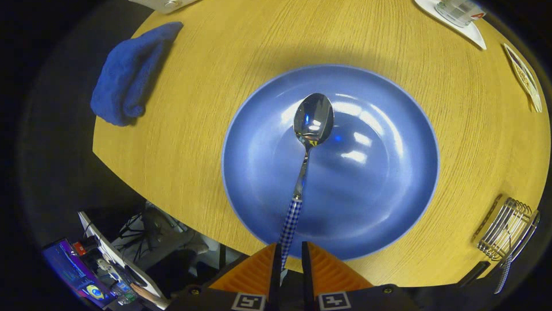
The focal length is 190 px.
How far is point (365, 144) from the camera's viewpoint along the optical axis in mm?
162

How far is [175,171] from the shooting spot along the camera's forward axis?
223 millimetres

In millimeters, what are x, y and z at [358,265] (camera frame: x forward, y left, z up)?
(170, -95, -149)

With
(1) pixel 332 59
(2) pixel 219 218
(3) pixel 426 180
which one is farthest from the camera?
(2) pixel 219 218

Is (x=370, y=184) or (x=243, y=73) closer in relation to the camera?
(x=370, y=184)

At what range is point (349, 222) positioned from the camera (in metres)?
0.16

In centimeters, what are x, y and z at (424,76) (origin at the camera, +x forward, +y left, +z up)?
(14.4, -16.1, 10.9)

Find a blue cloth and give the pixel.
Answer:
[131,74]

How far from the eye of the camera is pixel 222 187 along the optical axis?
206 mm

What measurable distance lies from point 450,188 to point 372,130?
126 mm

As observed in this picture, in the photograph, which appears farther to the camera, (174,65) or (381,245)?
(174,65)

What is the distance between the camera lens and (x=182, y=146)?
0.22 metres

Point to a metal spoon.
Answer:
[312,123]

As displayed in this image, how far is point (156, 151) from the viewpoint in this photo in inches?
9.09

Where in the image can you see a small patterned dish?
(523, 76)

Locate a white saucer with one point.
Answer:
(470,33)

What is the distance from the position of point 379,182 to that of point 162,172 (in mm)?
270

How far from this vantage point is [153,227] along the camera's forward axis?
99.6 cm

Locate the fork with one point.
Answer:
(504, 275)

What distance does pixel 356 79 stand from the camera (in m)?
0.14

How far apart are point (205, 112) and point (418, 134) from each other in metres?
0.23

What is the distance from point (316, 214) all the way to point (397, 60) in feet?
0.70

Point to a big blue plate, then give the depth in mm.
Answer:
(381, 186), 159 mm
